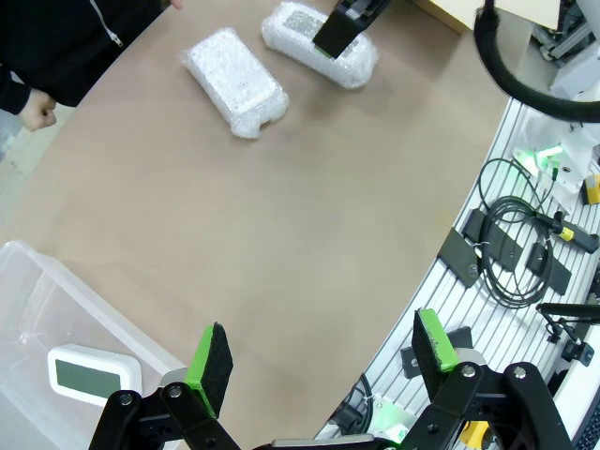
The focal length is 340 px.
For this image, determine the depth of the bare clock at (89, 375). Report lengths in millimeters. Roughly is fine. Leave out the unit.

360

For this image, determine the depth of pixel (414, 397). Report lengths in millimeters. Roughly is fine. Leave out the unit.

580

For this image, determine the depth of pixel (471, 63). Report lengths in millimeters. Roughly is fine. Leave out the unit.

512

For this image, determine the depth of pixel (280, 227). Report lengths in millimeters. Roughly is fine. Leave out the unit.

453

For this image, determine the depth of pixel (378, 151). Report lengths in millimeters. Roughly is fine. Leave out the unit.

476

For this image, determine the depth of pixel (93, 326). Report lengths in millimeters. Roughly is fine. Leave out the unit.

414

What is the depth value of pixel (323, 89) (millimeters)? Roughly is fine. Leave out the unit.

480

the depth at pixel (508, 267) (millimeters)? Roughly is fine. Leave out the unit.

616

